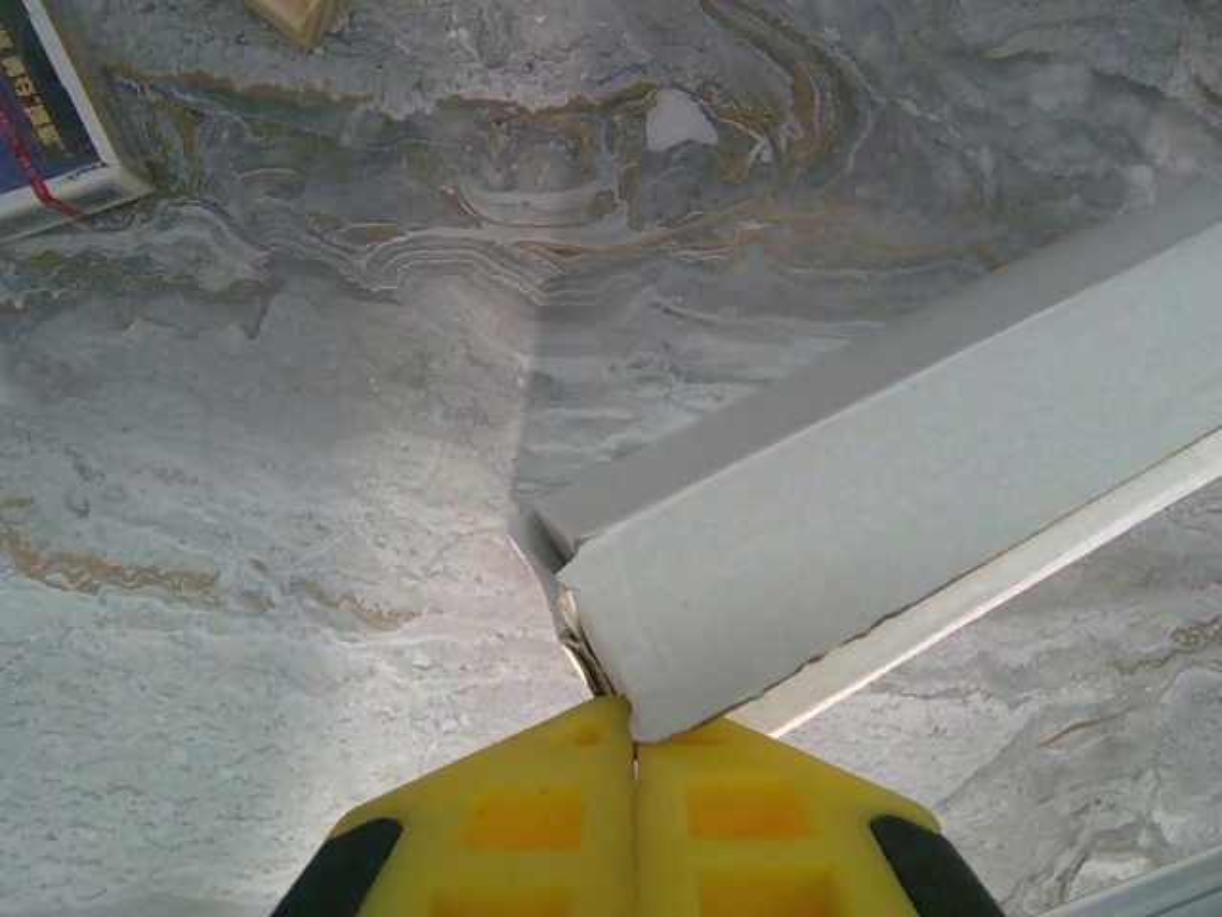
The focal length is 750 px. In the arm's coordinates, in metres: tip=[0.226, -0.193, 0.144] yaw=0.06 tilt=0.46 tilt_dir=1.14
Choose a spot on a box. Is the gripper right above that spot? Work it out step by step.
Box: at (69, 167)
Where the gripper would land: (531, 559)
Gap right in the image: about -0.108 m
Gap up in the image: about 0.101 m
Image right, in the arm's axes = (cos(yaw), sin(yaw)) = (cos(0.06), sin(0.06)) = (0.998, 0.060)
Image up, in the arm's axes = (-sin(yaw), cos(yaw)) = (-0.060, 0.998)
Move = gap right * image right + gap up * image up = -0.108 * (0.998, 0.060) + 0.101 * (-0.060, 0.998) = (-0.114, 0.094) m
New position = tip + move = (0.226, -0.193) + (-0.114, 0.094) = (0.112, -0.099) m
Distance to move = sqrt((-0.114)^2 + 0.094^2) = 0.148 m
Lined up (within 0.02 m)? 0.148 >= 0.02, so no
